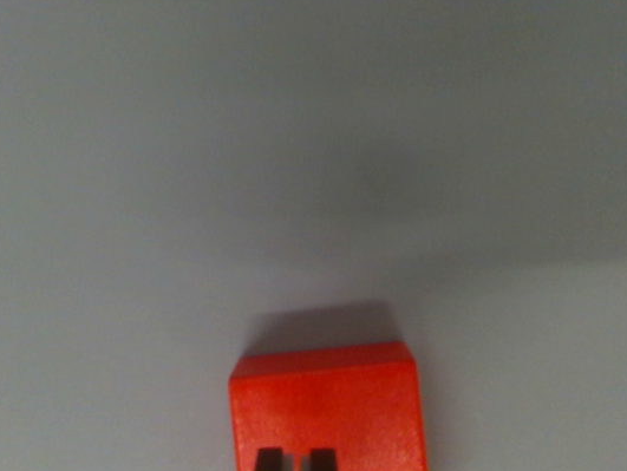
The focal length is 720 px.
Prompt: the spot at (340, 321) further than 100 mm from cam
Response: Yes

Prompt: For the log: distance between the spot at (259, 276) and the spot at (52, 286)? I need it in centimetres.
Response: Going straight from the spot at (259, 276) to the spot at (52, 286) covers 5.4 cm.

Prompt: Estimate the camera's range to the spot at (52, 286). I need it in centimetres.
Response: In camera coordinates, the spot at (52, 286) has a depth of 18.7 cm.

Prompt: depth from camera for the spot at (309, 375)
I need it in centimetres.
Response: The spot at (309, 375) sits 17.0 cm from the camera.

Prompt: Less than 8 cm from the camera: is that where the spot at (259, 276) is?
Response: No

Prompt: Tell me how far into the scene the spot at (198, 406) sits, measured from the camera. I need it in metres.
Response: The z-distance from the camera to the spot at (198, 406) is 0.189 m.

